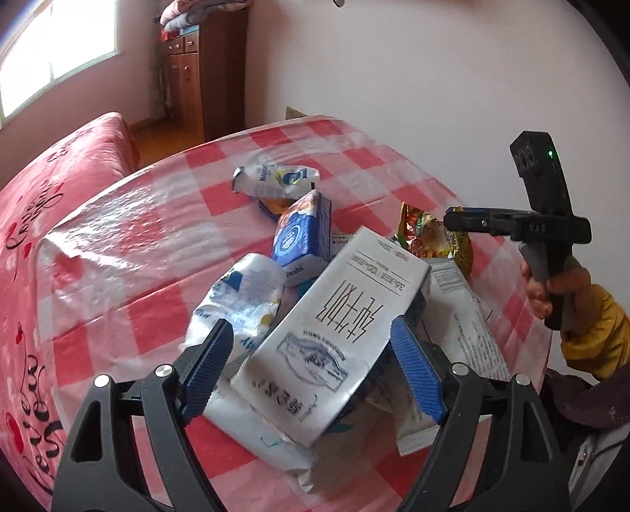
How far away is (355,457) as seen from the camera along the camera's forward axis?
12.8cm

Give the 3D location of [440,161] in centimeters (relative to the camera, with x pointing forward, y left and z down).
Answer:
(65.7, -42.0, -31.1)

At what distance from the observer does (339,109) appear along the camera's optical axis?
857 millimetres

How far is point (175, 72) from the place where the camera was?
122.0cm

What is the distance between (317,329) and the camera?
0.12 meters

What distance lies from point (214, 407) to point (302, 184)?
219mm

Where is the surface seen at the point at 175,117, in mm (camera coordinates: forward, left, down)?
(1665, 1229, -1270)

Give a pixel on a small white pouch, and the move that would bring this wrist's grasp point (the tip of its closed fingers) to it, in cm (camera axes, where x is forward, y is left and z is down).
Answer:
(276,179), offset (11.7, 3.7, -11.8)

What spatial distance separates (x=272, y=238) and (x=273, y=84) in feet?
4.04

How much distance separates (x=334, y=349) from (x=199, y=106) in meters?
1.61

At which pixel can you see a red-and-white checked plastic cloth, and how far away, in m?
(130, 244), 0.207 m

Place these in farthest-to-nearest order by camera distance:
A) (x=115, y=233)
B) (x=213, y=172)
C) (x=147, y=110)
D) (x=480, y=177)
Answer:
(x=147, y=110), (x=480, y=177), (x=213, y=172), (x=115, y=233)

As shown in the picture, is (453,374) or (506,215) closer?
(453,374)

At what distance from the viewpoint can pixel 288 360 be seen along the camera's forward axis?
11.2 cm

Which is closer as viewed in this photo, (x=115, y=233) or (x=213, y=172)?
(x=115, y=233)

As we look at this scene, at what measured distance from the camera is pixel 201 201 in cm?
25.8

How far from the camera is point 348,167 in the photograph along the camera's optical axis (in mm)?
338

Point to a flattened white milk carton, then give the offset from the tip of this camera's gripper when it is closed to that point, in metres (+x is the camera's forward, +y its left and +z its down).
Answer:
(335, 335), offset (-0.011, -0.013, 0.005)

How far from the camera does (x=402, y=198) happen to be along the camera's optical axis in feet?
1.02

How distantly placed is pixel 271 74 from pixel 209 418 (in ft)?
4.63
